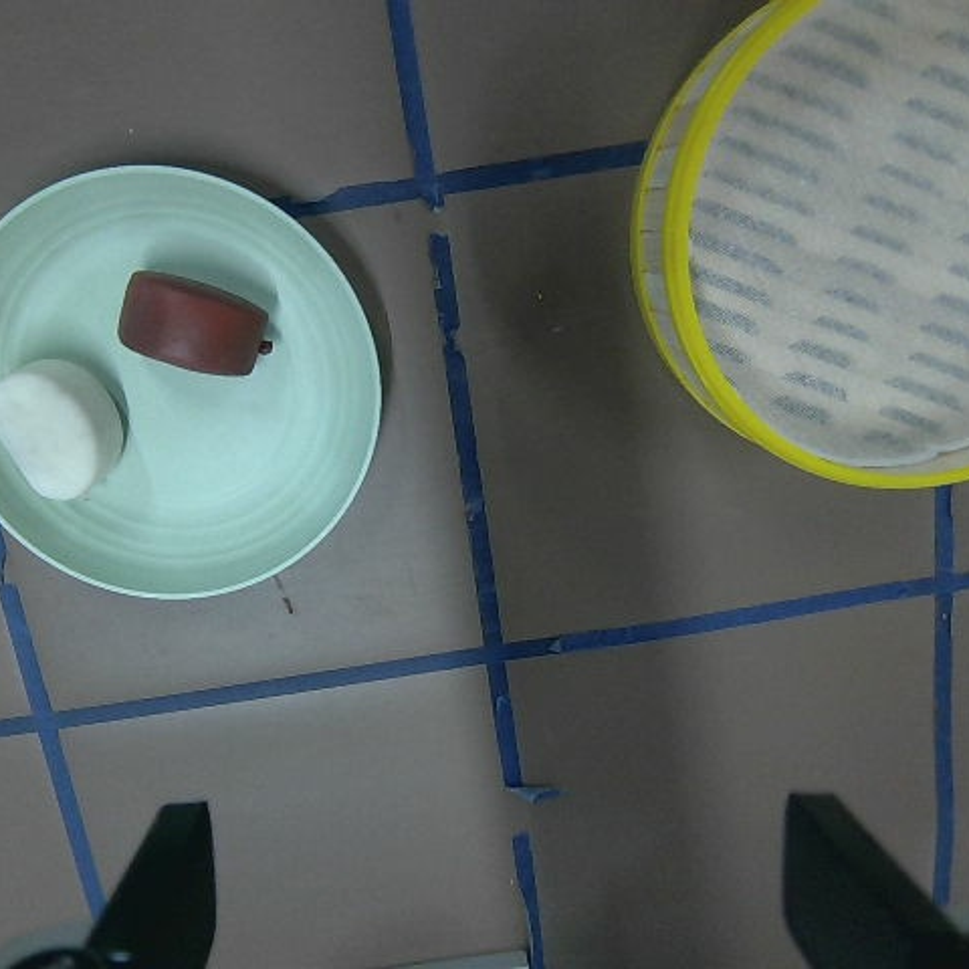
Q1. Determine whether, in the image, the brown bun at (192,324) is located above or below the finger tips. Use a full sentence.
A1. In the image, the brown bun at (192,324) is above the finger tips.

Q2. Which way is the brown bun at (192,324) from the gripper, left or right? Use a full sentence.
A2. Compared with the jaws, the brown bun at (192,324) is off to the left.

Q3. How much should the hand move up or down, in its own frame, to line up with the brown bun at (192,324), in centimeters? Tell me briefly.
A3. The gripper should go 10.0 cm up.

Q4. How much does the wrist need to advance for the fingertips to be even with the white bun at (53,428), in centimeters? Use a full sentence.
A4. The axial distance from the jaws to the white bun at (53,428) is 25.9 cm.

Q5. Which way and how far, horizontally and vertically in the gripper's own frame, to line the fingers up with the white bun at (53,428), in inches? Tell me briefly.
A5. Move the gripper 6.9 in left and 2.1 in up.

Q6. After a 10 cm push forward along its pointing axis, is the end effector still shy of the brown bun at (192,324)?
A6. yes

